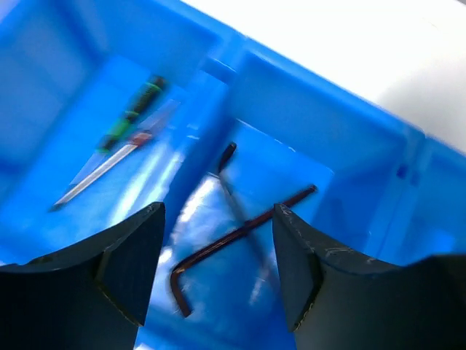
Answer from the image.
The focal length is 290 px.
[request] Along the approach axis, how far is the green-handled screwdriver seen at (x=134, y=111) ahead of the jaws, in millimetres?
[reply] About 150 mm.
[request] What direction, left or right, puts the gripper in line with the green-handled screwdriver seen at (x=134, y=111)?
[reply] Left.
